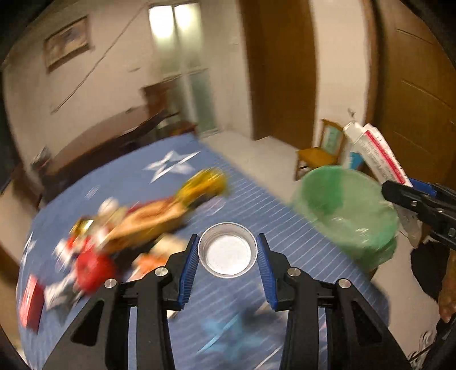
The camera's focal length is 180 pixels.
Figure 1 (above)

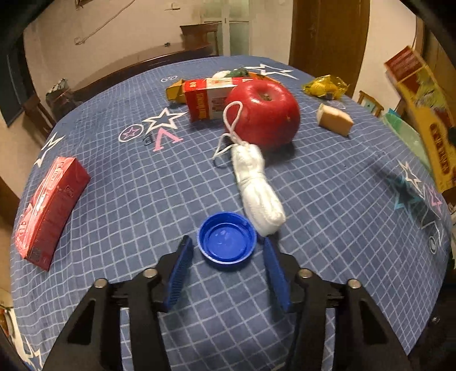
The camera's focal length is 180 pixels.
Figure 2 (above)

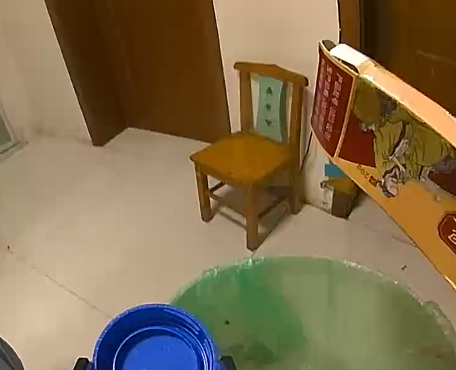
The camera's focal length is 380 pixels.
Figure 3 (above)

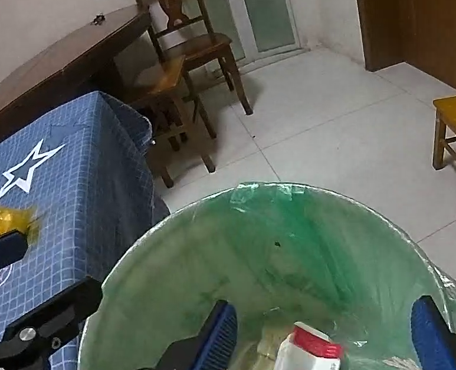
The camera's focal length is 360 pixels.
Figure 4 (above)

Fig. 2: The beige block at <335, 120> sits 20.8 centimeters from the camera.
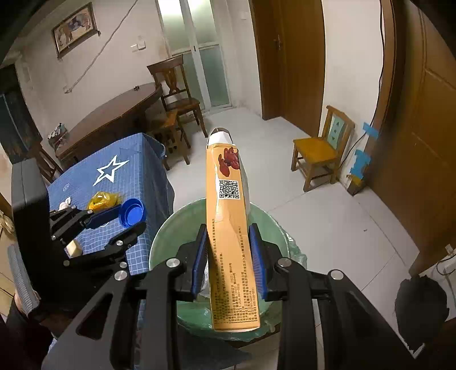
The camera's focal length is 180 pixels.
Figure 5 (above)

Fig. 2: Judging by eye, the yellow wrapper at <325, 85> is 26.7 centimeters from the camera.
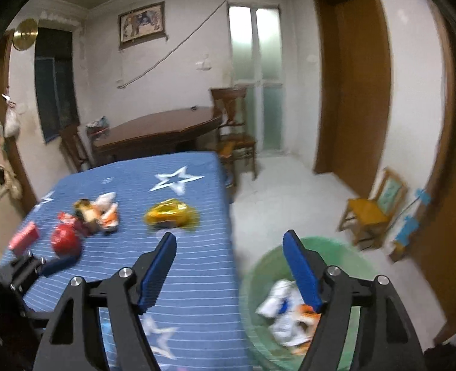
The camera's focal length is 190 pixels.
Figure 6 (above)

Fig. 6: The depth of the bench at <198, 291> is 22.6 centimeters.
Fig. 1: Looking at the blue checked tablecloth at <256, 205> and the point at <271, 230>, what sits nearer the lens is the point at <271, 230>.
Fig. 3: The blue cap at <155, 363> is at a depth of 10.7 centimeters.
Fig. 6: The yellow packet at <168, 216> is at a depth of 33.4 centimeters.
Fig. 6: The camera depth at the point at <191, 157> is 62.3 centimeters.
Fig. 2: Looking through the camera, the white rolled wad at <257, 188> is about 13.1 centimeters away.
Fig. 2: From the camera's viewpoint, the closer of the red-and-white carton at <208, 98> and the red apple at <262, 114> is the red apple.
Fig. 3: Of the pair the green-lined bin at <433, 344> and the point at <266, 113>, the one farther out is the point at <266, 113>.
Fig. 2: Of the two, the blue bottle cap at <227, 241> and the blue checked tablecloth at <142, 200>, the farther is the blue checked tablecloth.
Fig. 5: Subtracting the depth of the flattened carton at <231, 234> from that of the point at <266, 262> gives -3.2 centimeters.
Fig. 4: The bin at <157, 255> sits 27.7 centimeters from the camera.
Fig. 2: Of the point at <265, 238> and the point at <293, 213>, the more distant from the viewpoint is the point at <293, 213>.
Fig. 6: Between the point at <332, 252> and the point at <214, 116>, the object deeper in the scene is the point at <214, 116>.
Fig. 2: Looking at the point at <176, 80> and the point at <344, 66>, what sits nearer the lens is the point at <176, 80>.
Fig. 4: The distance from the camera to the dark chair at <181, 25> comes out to 184.4 centimeters.
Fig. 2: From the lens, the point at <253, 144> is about 15.8 centimeters away.
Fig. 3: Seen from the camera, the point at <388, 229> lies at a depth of 125.3 centimeters.
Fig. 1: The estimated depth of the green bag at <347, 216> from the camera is 40.5 centimeters.
